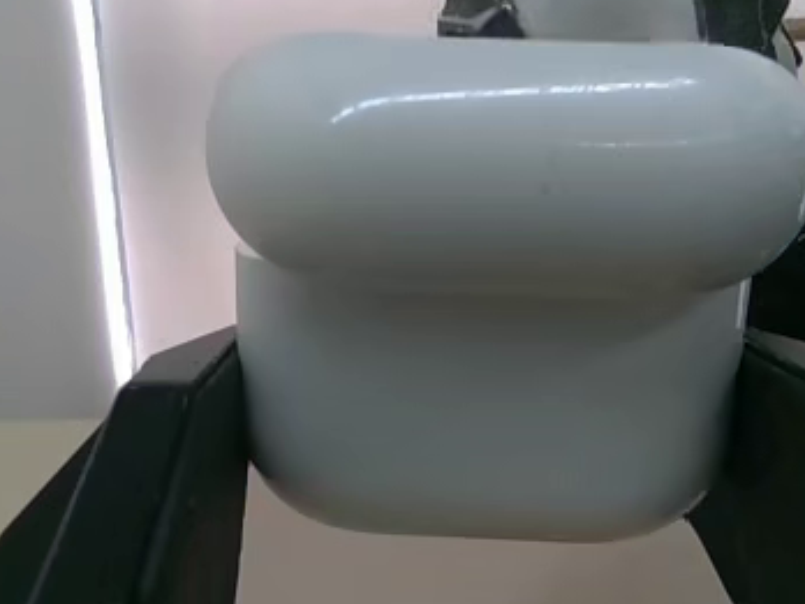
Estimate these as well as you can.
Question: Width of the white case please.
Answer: 4.8cm

